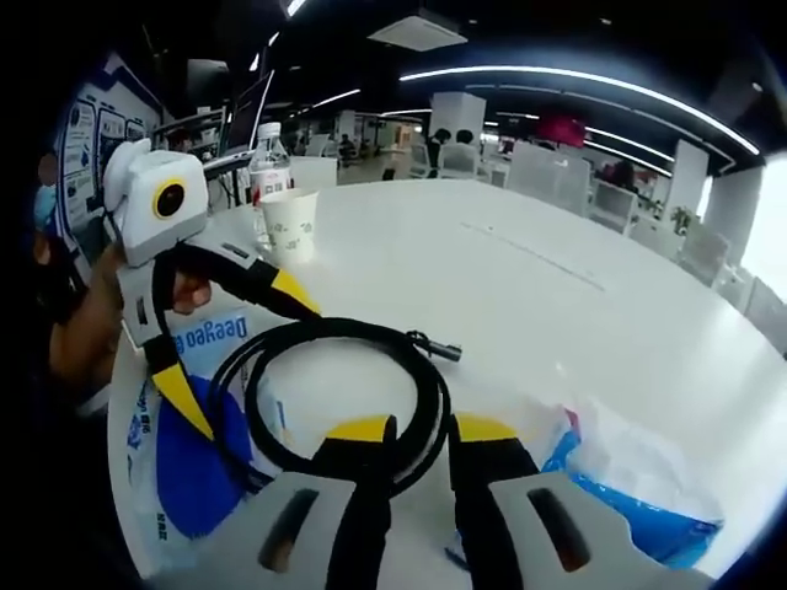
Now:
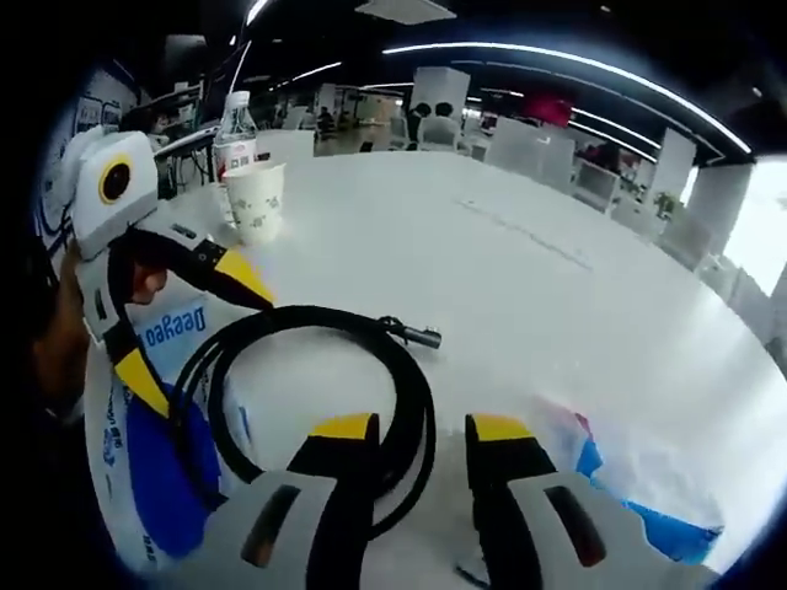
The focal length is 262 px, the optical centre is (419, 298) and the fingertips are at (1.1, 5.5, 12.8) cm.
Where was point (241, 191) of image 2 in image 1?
[278, 215]
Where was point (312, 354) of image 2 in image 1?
[343, 360]
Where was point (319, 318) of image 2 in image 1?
[350, 330]
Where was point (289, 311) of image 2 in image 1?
[323, 322]
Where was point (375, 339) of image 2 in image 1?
[400, 350]
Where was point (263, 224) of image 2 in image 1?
[297, 246]
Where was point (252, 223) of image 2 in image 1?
[287, 245]
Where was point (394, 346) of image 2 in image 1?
[418, 356]
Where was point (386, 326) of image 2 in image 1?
[413, 339]
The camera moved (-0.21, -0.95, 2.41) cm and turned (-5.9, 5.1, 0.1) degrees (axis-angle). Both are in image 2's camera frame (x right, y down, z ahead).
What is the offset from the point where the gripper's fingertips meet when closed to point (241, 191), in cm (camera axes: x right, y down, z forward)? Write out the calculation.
In image 1: (278, 215)
Lens distortion: too large to triangulate
Estimated depth: about 19.3 cm
Right of the camera: about -17.3 cm
Down from the camera: about -10.4 cm
Offset = (right, down, depth) - fingertips = (-17.3, -10.4, 19.3) - (1.1, 5.5, 12.8) = (-18.4, -15.9, 6.5) cm
Between the fingers? no
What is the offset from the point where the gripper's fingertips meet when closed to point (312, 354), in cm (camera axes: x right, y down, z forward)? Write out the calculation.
In image 1: (343, 360)
Lens distortion: too large to triangulate
Estimated depth: about 15.5 cm
Right of the camera: about -6.9 cm
Down from the camera: about 3.6 cm
Offset = (right, down, depth) - fingertips = (-6.9, 3.6, 15.5) - (1.1, 5.5, 12.8) = (-8.0, -1.9, 2.7) cm
Between the fingers? no
